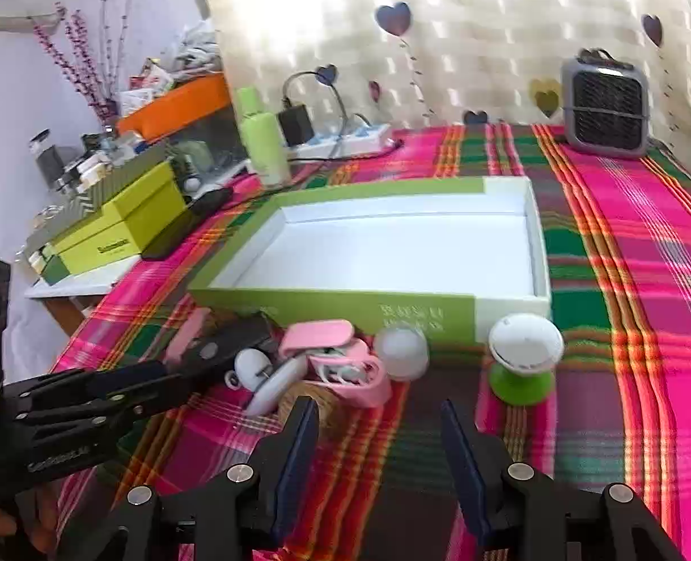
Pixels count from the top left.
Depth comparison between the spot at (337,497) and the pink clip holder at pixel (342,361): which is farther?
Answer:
The pink clip holder at pixel (342,361).
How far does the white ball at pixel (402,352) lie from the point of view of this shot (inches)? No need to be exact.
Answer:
Approx. 7 in.
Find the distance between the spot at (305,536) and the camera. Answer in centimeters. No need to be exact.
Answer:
Approx. 12 cm.
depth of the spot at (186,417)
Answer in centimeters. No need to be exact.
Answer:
Approx. 19 cm.
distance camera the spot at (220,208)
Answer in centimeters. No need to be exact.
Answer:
Approx. 48 cm.
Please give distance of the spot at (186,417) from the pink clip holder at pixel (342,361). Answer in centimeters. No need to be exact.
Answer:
Approx. 11 cm.
